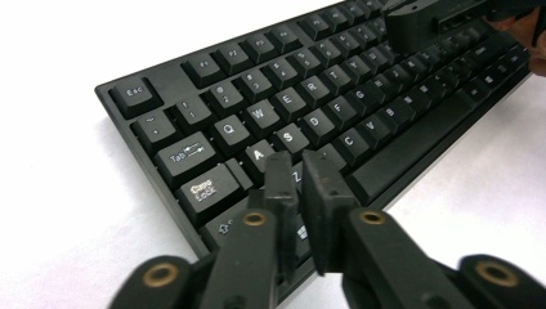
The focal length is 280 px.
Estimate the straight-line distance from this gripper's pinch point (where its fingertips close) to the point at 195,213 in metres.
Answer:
0.045

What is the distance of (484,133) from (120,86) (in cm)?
24.1

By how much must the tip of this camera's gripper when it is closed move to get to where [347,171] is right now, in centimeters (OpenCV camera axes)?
(2.9, 0.1, 3.2)

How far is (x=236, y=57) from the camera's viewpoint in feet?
0.510

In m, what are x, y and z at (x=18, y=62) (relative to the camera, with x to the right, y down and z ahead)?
(-0.137, -0.050, 0.150)

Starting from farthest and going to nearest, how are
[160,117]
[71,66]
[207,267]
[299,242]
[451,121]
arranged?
[451,121] → [71,66] → [160,117] → [299,242] → [207,267]

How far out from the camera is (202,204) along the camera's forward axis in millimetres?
116

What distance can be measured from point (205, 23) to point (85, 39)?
0.075m

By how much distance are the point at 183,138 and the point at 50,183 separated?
2.44 inches

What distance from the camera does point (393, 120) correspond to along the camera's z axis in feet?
0.535

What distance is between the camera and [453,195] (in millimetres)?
172

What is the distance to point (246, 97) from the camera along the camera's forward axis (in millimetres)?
150

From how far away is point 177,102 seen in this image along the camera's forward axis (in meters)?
0.135

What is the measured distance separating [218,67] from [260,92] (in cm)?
2.7

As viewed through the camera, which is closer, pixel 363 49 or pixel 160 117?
pixel 160 117

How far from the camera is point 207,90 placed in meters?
0.143

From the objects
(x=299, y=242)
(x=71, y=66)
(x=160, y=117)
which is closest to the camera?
(x=299, y=242)

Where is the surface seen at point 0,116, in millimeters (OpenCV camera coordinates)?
(-132, -19, 134)

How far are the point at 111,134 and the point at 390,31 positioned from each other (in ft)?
0.504

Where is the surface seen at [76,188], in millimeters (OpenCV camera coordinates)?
(-90, 15, 126)

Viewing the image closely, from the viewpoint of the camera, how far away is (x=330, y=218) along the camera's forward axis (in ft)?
0.235

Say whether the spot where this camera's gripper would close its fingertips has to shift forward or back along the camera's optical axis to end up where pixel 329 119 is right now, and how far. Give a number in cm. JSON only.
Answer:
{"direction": "forward", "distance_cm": 4.5}

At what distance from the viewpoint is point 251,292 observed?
4.7cm

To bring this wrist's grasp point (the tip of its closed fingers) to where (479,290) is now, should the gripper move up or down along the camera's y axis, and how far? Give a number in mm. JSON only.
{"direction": "down", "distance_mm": 16}

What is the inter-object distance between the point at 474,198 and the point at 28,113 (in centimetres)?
25.5

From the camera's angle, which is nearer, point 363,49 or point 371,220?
point 371,220
